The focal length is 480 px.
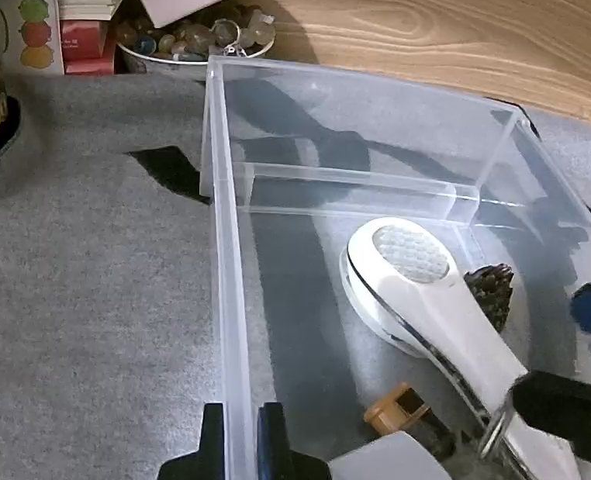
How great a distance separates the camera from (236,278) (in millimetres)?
115

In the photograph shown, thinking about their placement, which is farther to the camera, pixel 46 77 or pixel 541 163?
pixel 46 77

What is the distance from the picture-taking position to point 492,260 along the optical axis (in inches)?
9.84

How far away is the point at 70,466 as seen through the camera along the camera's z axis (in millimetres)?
137

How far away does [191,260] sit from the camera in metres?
0.210

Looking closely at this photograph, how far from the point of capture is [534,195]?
216 mm

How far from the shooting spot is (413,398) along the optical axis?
167 mm

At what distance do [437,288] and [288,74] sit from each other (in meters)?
0.109

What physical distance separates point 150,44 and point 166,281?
16.1 centimetres

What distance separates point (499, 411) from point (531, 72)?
0.412 m

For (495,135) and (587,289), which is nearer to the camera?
(587,289)

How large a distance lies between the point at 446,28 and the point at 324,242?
285mm

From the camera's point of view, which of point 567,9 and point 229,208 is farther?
point 567,9

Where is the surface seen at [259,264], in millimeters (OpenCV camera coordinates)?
(-16, 11, 216)

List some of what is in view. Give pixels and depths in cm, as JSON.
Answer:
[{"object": "grey felt mat", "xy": [60, 341], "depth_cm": 17.0}]

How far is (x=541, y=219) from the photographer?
0.694ft

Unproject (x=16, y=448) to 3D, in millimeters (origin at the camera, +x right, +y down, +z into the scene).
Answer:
(-98, 72, 135)

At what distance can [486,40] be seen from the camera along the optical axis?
16.09 inches
